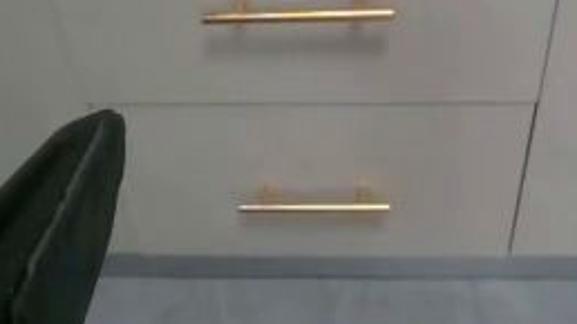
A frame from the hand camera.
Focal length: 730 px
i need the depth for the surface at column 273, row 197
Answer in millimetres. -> approx. 804 millimetres
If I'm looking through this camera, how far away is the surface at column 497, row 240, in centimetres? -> approx. 84.2 centimetres
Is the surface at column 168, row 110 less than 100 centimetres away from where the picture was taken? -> yes
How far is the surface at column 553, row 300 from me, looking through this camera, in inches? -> approx. 33.3 inches
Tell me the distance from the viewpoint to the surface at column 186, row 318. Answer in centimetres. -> approx. 87.0 centimetres
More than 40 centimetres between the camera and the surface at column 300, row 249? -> yes
